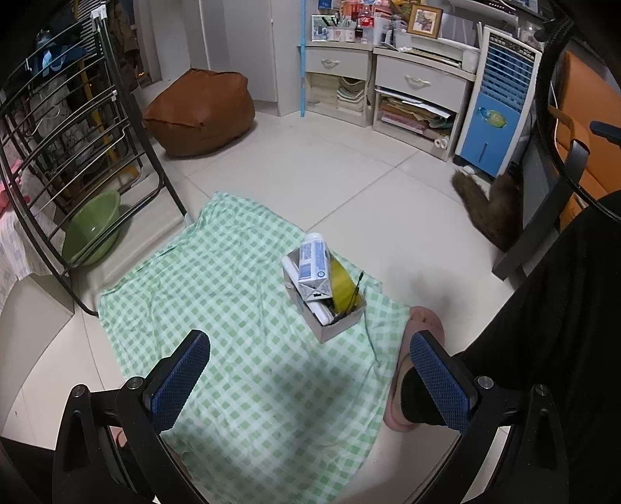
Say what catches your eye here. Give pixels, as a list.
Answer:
- slumped brown beanbag [198, 110]
- green checked cloth [217, 294]
- small cardboard box [336, 328]
- thin black stick [357, 288]

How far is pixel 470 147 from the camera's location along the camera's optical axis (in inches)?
31.33

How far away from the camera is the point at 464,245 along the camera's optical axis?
618 mm

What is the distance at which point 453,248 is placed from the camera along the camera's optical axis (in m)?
0.61

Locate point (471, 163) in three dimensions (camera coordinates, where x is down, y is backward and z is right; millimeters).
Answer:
(-465, -861, 741)

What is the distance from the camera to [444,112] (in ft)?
2.50

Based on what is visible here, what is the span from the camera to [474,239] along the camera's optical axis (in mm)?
632

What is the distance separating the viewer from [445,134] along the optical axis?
0.85m

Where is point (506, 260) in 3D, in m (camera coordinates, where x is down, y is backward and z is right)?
(-0.010, -0.510, 0.545)

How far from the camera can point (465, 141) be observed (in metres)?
0.79

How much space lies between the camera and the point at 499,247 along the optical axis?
61.8 cm
